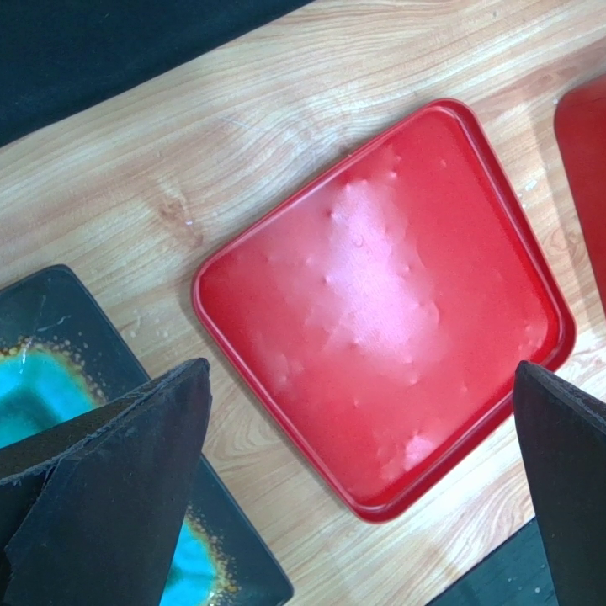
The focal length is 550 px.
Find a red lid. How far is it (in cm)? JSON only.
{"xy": [380, 303], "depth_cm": 30.9}
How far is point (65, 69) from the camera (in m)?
0.222
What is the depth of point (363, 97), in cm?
28.8
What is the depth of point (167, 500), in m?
0.116
